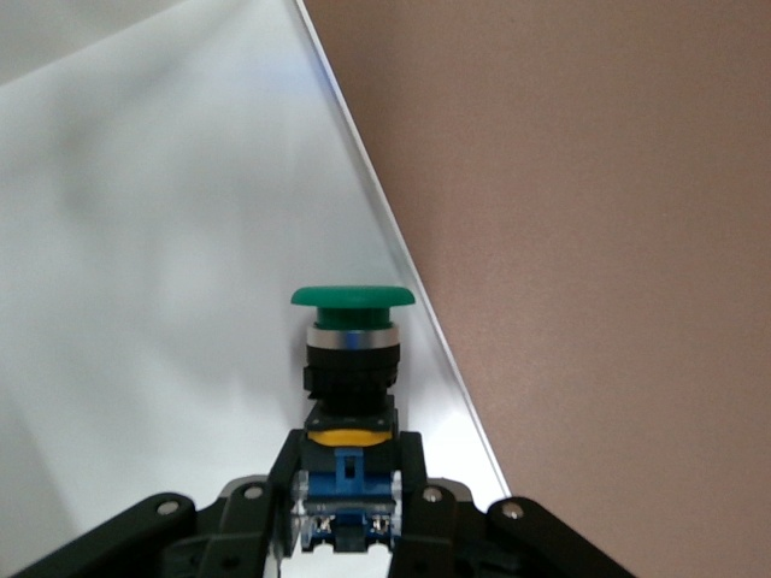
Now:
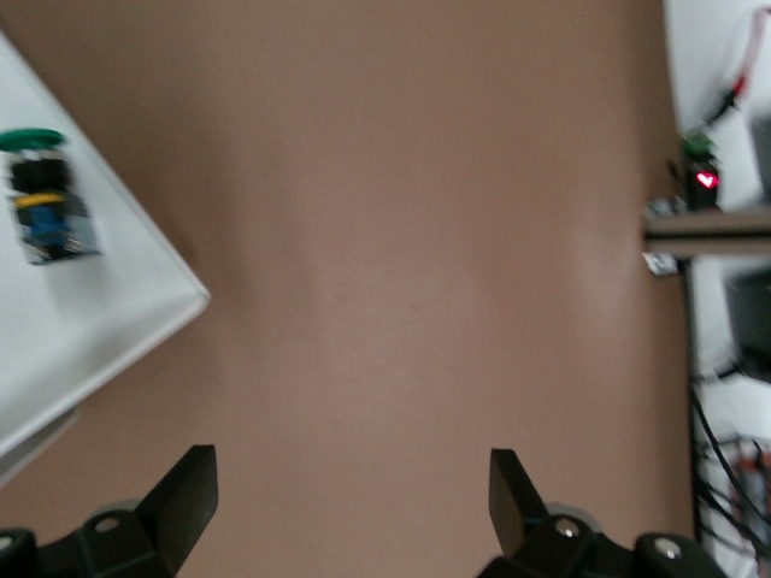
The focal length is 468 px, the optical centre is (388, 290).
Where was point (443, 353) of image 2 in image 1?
out of view
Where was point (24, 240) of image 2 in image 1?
[309, 489]
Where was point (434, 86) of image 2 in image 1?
out of view
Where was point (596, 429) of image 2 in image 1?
out of view
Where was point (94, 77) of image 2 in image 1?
[400, 133]
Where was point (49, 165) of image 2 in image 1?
[380, 358]
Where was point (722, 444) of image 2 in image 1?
out of view
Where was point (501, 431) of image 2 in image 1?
out of view
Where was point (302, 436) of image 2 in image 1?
out of view
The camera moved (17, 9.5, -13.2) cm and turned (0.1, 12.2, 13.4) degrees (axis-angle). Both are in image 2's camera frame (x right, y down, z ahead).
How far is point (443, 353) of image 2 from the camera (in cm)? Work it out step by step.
Same point in image 1: out of view, so can't triangulate
Depth ≈ 45.4 cm
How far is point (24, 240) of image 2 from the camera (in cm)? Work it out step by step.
Same point in image 1: (309, 489)
Lens distortion: small
Without the rotation = (309, 489) rotated by (-0.1, -12.2, -13.4) degrees = (254, 525)
Parallax in y = 525 − 240 = 285 px
Pixels from centre = 525 − 290 = 235 px
Depth = (focal length × move down − pixels from centre × move ahead) / parallax = (468 × 9.5 − 235 × (-13.2)) / 285 = (4446 − (-3102)) / 285 = 7548 / 285 = 26.5 cm
